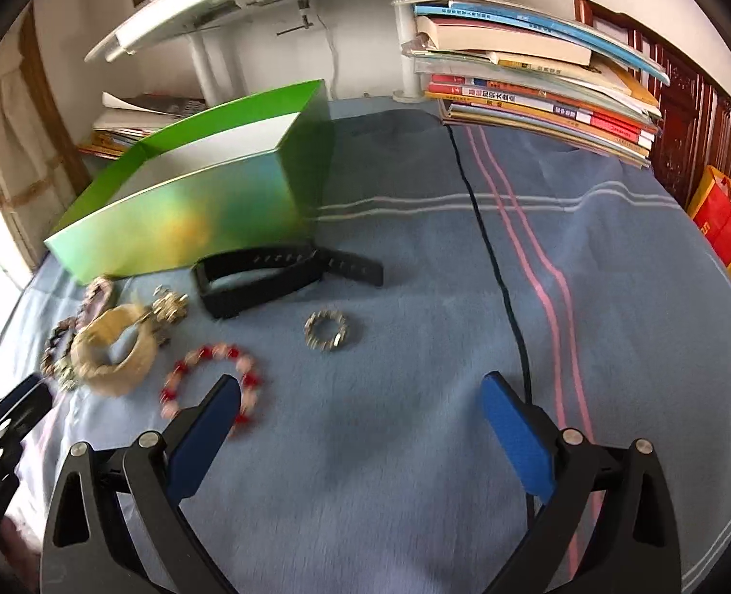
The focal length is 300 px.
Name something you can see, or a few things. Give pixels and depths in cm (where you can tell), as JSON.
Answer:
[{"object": "red bead bracelet", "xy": [213, 384]}, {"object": "blue cloth", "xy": [415, 461], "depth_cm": 10.6}]

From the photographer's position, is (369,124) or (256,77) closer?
(369,124)

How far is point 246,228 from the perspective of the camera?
0.548 feet

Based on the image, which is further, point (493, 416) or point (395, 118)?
point (395, 118)

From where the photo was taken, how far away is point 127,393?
0.443 ft

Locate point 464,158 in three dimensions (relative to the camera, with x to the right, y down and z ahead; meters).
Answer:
(0.091, -0.127, 0.240)

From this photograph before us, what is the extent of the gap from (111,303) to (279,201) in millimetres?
184

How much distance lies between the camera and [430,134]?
0.894 ft

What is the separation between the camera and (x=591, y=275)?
0.471 ft

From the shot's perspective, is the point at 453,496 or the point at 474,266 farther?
the point at 474,266

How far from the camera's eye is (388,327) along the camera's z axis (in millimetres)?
147

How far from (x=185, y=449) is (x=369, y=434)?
2.95 inches

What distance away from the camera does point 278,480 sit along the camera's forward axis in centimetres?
10.6

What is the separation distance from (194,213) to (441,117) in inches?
11.48

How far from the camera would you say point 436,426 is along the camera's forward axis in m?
0.114

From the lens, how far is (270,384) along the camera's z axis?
0.443 feet

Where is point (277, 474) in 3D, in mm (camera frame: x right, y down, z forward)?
(-38, 77, 107)

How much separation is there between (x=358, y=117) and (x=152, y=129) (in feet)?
1.189
